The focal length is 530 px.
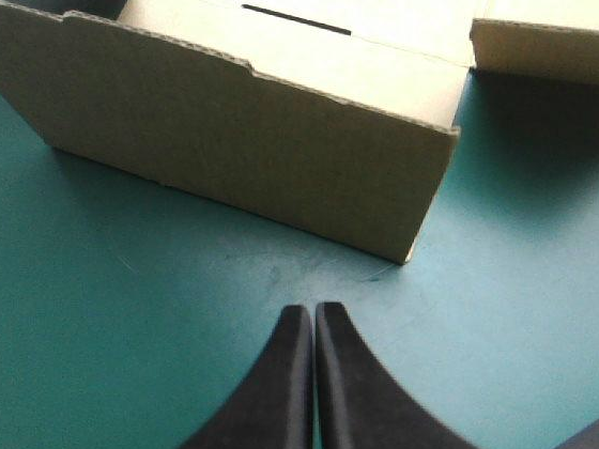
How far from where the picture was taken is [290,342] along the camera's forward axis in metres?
0.10

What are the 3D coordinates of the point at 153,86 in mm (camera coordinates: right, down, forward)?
(-46, -44, 167)

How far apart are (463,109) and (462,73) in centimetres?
1.9

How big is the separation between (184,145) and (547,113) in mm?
164

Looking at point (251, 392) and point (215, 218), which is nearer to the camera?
point (251, 392)

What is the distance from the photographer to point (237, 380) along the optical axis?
21.7 cm

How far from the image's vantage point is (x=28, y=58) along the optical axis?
0.589ft

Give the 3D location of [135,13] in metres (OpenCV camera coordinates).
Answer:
(-0.086, -0.111, 0.276)

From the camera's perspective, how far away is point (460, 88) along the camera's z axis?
24.8 centimetres

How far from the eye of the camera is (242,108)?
160mm

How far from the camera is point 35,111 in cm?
22.1

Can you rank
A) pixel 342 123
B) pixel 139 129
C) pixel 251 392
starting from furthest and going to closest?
pixel 139 129
pixel 342 123
pixel 251 392

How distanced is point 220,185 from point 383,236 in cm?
7.1

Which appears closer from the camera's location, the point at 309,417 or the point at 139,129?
the point at 309,417

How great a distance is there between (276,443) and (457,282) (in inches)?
6.63

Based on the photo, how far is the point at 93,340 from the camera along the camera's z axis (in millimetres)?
226

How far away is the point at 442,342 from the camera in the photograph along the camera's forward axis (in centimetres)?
21.5

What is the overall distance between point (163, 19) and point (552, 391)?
0.25 m

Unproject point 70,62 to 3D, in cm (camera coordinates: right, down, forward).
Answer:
(-7.4, -5.3, 17.2)

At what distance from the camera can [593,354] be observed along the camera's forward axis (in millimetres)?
210

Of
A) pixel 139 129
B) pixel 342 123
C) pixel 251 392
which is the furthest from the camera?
pixel 139 129

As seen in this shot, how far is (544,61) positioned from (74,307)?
0.23 meters

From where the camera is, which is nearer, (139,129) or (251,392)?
(251,392)
